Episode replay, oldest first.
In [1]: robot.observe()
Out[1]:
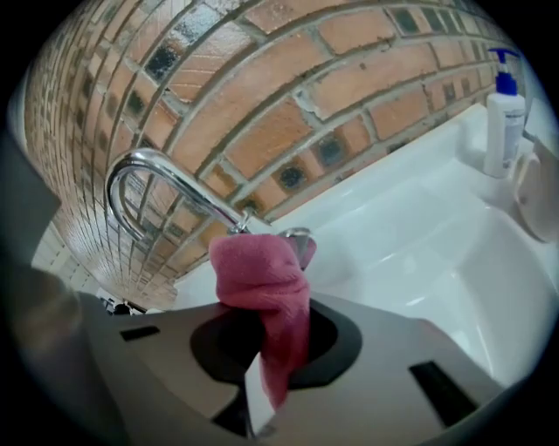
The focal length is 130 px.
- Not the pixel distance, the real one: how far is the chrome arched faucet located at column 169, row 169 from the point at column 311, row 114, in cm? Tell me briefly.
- Around 16.2 cm, point to point.
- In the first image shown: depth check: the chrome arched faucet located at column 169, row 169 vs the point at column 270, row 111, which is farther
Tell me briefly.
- Probably the point at column 270, row 111.
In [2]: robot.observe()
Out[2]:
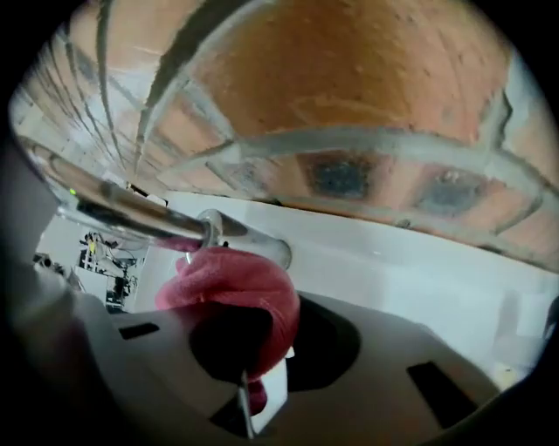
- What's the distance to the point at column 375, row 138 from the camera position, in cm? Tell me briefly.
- 3.7 cm from the camera.
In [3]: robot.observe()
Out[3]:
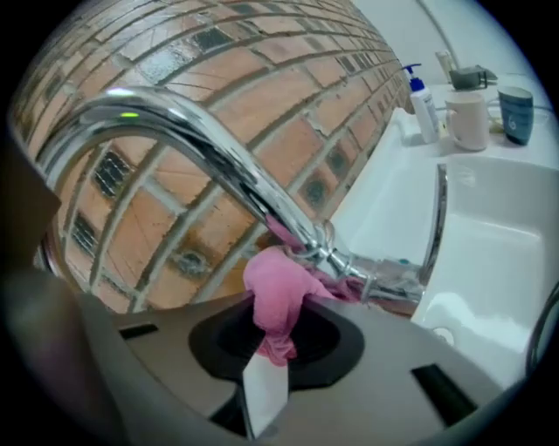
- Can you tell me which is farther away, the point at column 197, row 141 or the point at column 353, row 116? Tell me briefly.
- I think the point at column 353, row 116.
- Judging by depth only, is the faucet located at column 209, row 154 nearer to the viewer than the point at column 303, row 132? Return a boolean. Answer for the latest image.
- True
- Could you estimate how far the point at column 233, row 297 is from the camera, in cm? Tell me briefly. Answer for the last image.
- 7.9 cm, roughly.
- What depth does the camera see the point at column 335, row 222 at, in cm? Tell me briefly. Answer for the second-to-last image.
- That's 10.8 cm.
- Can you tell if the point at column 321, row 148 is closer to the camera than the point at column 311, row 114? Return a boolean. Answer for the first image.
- False
